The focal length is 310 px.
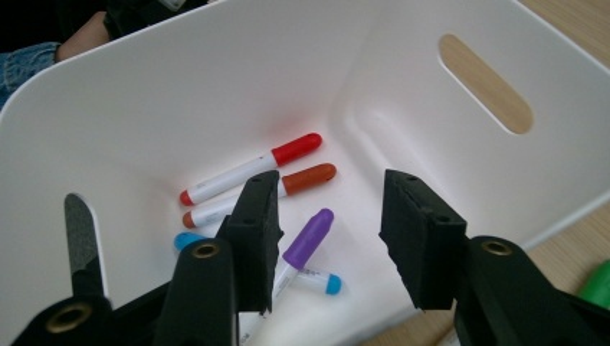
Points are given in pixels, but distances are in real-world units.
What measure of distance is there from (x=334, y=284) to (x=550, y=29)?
195mm

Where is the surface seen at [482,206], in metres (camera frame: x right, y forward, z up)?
(0.130, 0.228, -0.025)

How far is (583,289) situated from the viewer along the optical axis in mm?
220

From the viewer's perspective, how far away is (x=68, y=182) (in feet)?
0.578

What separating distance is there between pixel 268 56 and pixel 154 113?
8.7 cm

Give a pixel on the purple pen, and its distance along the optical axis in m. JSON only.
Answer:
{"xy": [307, 240], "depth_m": 0.237}

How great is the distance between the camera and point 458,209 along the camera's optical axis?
0.802ft

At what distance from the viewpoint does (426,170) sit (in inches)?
10.33

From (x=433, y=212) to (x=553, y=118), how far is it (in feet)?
0.438

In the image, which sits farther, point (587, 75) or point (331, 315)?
point (331, 315)

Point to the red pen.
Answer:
[252, 169]

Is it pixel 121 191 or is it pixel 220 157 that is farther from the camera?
pixel 220 157

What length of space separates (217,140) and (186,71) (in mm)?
70

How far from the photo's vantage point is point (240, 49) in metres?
0.205

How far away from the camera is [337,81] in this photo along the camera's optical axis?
0.873ft

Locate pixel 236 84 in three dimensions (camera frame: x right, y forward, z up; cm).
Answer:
(-4.9, 22.5, 6.4)

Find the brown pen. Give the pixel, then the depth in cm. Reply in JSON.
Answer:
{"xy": [292, 182], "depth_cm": 26.4}

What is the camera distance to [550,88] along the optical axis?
0.154 m

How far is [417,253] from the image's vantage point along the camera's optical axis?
77 millimetres

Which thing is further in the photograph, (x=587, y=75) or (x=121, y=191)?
(x=121, y=191)
